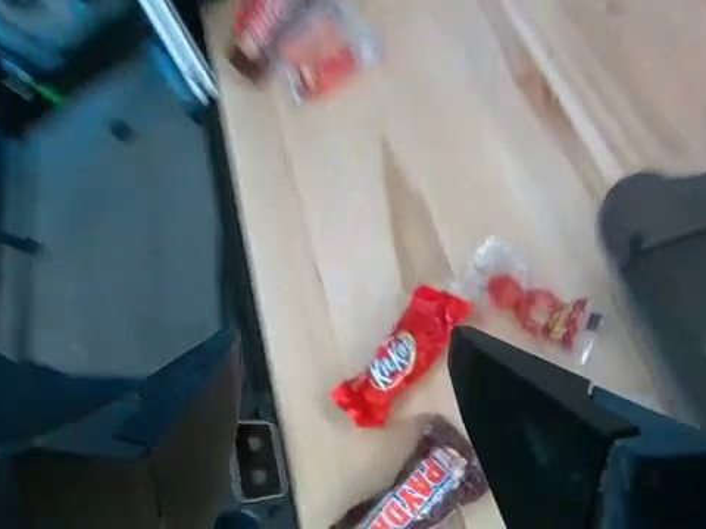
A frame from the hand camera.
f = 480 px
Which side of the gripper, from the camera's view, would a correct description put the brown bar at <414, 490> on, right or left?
Right.
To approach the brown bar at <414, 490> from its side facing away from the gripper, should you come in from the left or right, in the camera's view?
Right.
